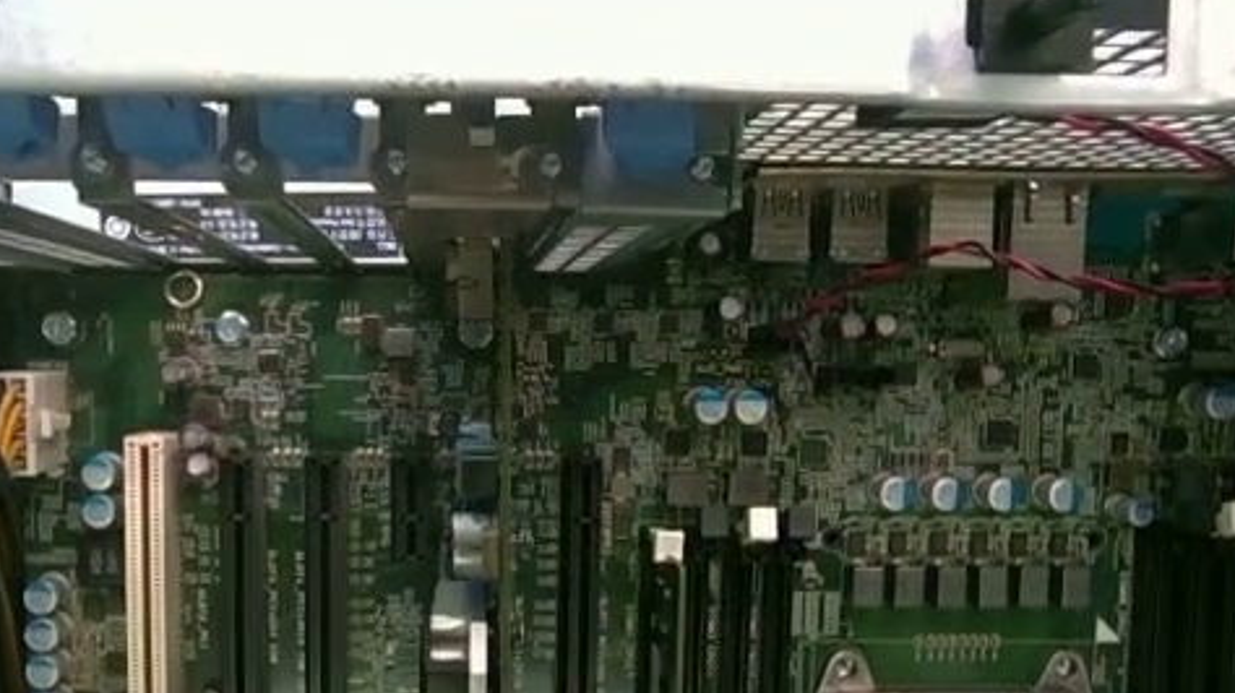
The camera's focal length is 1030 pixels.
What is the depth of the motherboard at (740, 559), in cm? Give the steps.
Physical size: about 27.5 cm
Edge pixels: (25, 527), (1134, 578)
Size in pixels = sqrt((1134 - 25)^2 + (578 - 527)^2) = 1110 px
Depth = focal length * physical size / size in pixels = 1030 * 27.5 / 1110 = 25.5 cm
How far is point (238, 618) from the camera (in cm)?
24.9
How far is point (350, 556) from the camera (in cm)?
25.2
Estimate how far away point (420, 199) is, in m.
0.14
